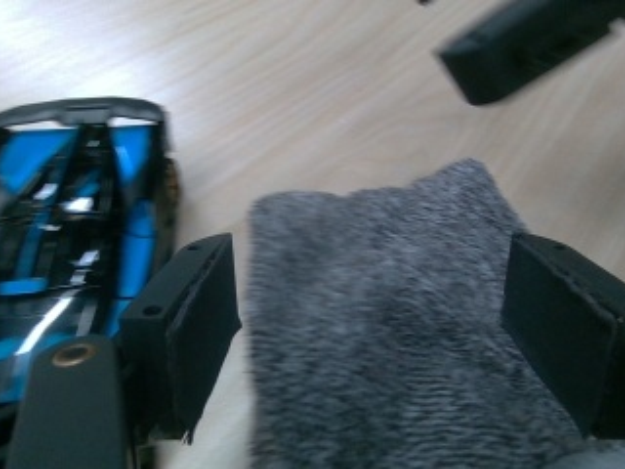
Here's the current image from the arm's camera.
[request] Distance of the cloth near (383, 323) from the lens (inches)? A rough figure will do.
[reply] It's 6 in away.
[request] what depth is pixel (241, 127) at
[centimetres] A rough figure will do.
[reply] That's 22 cm.
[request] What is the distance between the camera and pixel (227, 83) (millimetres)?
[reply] Depth: 240 mm.
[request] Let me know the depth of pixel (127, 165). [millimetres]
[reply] I'd say 164 mm.
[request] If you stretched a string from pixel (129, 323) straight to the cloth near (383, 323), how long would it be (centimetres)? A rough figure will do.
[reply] Estimated: 11 cm.
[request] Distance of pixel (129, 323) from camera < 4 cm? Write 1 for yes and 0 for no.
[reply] 0
